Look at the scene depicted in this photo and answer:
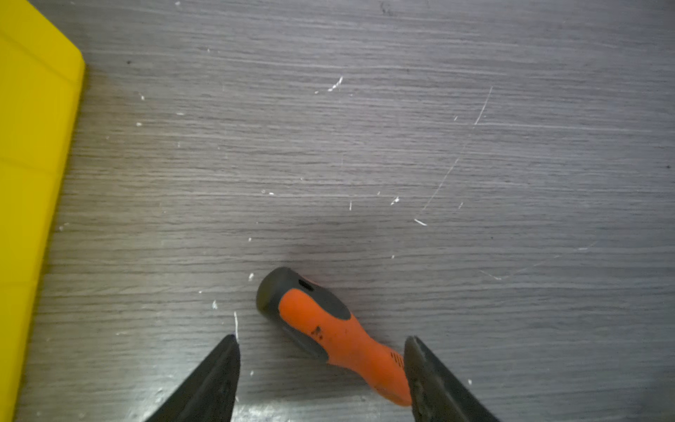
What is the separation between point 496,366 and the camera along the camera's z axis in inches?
4.70

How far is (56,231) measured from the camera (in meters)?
0.11

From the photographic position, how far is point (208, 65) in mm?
131

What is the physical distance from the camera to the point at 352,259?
0.400 ft

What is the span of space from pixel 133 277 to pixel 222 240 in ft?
0.14

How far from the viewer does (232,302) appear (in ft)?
0.38

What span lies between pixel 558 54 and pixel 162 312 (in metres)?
0.27

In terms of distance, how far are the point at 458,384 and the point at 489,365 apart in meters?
0.07

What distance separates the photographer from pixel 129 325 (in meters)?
0.11

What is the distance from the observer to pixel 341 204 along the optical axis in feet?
0.41

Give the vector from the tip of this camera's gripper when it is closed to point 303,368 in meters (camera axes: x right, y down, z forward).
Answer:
(-0.010, 0.020, 0.018)

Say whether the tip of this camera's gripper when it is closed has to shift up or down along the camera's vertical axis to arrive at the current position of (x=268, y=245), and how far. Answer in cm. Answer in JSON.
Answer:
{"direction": "up", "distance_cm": 3.4}

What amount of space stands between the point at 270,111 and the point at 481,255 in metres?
0.14

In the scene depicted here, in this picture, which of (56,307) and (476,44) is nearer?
(56,307)

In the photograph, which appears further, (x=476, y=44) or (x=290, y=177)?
(x=476, y=44)

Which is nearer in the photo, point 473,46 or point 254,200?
point 254,200

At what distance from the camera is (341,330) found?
93mm

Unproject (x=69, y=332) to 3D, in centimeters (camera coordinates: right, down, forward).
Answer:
(-11.7, 5.2, 10.7)

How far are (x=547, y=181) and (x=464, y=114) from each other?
60 millimetres

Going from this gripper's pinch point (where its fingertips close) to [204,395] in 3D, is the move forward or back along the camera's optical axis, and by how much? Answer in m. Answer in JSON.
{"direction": "back", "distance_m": 0.028}

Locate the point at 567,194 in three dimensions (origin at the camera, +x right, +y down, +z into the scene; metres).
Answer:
(0.140, -0.009, 0.137)

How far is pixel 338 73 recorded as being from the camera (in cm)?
13.7

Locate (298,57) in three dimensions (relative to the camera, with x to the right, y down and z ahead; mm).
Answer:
(-16, -82, 136)

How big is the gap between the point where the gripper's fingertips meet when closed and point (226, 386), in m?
0.04

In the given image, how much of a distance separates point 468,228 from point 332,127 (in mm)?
91
